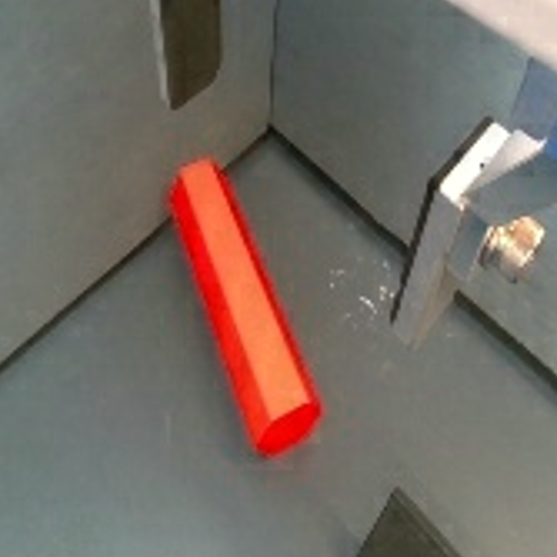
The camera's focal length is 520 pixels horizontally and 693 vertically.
Question: Determine whether the point at 441,128 or the point at 51,461 is closer to the camera.
Answer: The point at 51,461

Question: Who's farther from the camera here, the point at 148,325 or the point at 218,531?
Answer: The point at 148,325

Question: From where the camera stands, is the point at 385,115 or the point at 245,405 closer?
Answer: The point at 245,405

